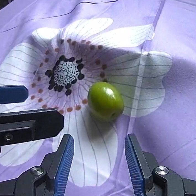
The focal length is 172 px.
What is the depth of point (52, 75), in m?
0.203
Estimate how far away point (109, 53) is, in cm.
18.7
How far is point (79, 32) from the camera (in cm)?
21.8
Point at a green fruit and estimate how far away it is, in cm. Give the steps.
Pixel: (105, 101)
Opposite edges: (99, 81), (111, 121)
Apparent size = sqrt((111 - 99)^2 + (121 - 81)^2) = 42 px
Physical size: about 3.9 cm
Depth = focal length * physical size / apparent size = 172 * 3.9 / 42 = 16.0 cm
